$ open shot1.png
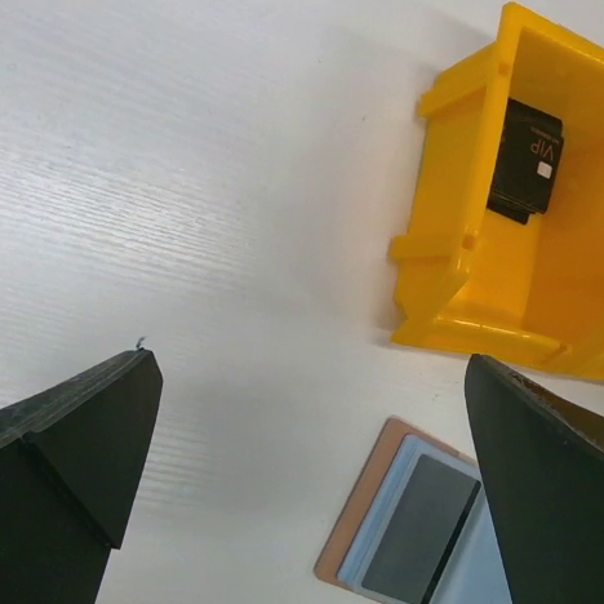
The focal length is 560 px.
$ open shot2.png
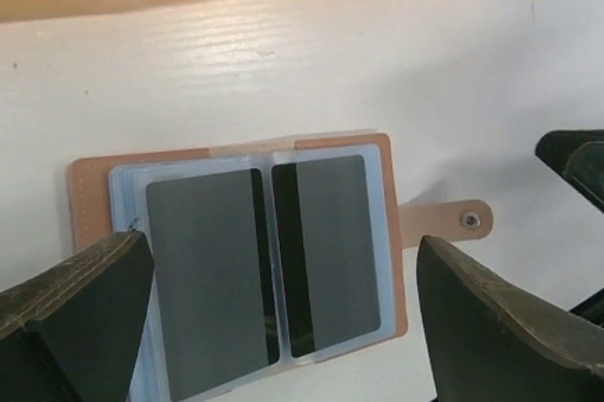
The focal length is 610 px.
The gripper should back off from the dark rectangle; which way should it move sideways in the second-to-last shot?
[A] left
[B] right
A
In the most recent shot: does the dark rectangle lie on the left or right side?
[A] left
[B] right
A
